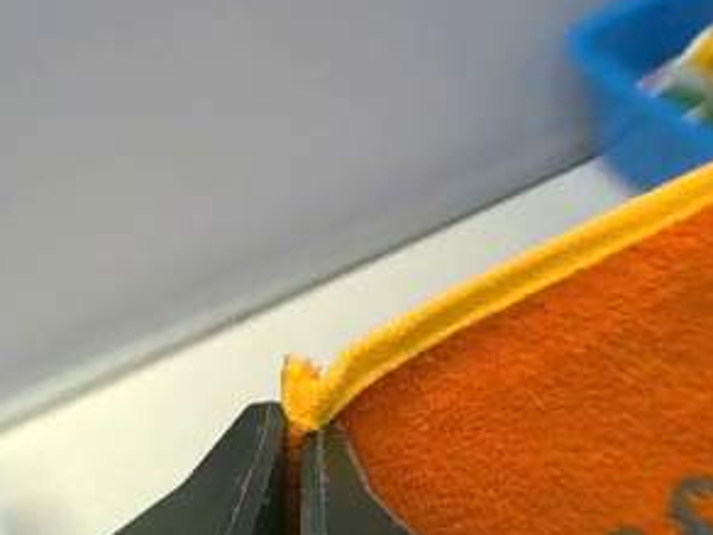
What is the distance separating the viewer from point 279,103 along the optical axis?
0.711m

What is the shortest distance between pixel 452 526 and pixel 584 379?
0.107 ft

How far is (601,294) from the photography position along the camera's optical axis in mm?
160

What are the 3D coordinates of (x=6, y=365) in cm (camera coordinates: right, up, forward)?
(-27.9, -7.8, 75.0)

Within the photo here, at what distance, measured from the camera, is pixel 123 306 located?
0.768 meters

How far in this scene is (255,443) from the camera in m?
0.124

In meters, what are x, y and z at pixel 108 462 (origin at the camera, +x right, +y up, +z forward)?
(-0.184, -0.145, 0.699)

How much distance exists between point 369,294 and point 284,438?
25.79 inches

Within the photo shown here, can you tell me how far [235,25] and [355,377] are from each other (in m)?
0.544

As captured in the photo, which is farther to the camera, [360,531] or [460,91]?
[460,91]

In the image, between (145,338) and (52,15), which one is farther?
(145,338)

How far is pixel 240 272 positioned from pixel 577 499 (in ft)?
2.170

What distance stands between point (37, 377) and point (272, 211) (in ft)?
0.771

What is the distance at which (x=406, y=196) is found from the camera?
84.2 centimetres

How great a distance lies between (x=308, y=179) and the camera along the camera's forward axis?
0.774 metres

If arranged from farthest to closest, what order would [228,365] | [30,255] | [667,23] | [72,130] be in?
[667,23] → [228,365] → [30,255] → [72,130]

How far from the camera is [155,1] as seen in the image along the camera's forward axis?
0.610 m

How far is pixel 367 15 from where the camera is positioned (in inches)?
27.44

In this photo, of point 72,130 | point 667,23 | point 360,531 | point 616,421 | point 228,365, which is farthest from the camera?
point 667,23

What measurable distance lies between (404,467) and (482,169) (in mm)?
734

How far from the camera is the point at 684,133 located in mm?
704

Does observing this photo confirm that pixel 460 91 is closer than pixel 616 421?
No

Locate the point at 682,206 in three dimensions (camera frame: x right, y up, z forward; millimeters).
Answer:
(55, 10, 164)
